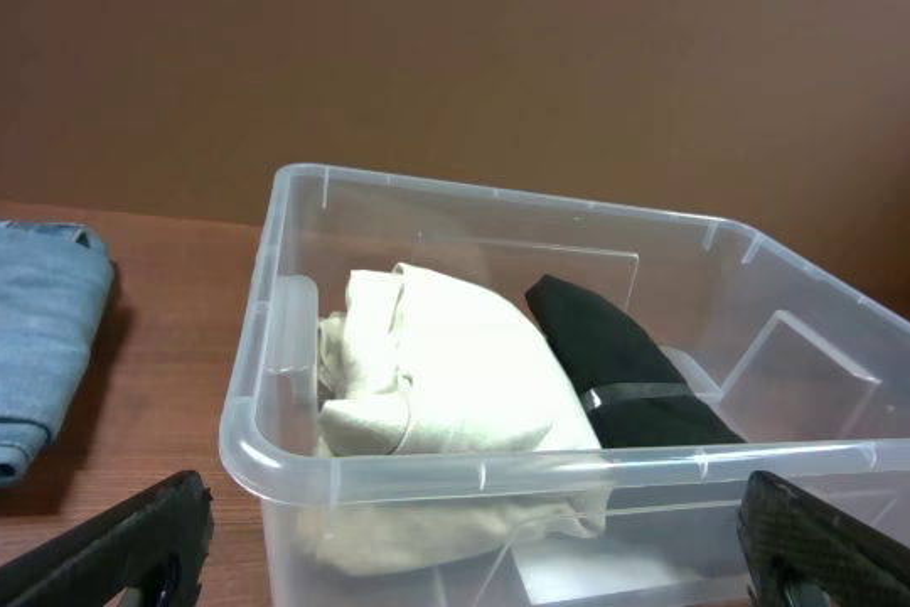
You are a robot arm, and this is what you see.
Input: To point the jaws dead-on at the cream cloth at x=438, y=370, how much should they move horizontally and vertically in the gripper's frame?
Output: left 2.0 cm; down 8.4 cm
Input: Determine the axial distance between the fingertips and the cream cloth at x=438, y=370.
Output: 17.2 cm
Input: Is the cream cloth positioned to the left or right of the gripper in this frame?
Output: left
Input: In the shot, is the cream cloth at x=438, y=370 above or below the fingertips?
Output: above
